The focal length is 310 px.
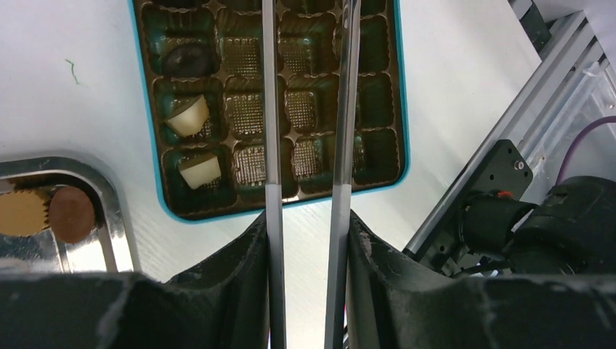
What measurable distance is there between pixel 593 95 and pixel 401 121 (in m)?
0.359

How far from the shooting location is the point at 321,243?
29.0 centimetres

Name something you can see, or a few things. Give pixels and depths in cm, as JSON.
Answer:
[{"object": "box", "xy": [149, 109], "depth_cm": 17.9}]

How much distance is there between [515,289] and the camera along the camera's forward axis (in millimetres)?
33

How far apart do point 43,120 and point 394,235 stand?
302mm

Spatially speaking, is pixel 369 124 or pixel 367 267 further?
pixel 369 124

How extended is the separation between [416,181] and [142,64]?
0.858 ft

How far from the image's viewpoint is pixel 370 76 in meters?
0.254

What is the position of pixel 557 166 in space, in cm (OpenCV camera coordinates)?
(31.9, -1.2, 40.5)

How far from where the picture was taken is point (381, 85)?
0.833 feet

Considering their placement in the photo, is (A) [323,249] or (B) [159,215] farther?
(A) [323,249]

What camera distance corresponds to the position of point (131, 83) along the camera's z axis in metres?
0.225

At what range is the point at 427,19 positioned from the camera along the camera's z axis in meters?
0.314

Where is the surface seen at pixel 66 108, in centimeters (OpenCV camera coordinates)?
(-16.8, -4.6, 21.2)

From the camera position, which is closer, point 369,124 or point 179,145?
point 179,145

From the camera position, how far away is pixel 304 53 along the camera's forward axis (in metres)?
0.261

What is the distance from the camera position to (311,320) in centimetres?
29.3

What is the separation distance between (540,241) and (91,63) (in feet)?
1.154
